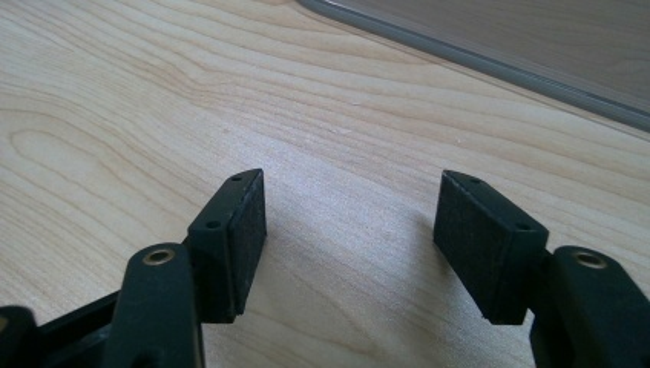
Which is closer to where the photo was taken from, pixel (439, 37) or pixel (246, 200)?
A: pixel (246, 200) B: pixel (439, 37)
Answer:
A
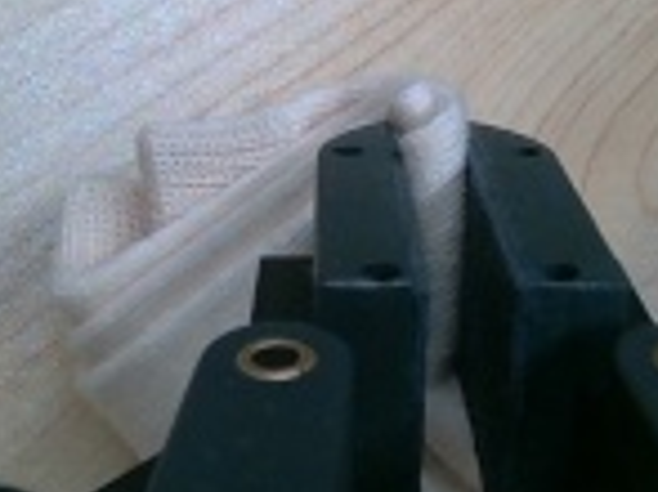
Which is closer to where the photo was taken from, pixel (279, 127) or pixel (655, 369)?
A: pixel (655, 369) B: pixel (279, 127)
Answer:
A
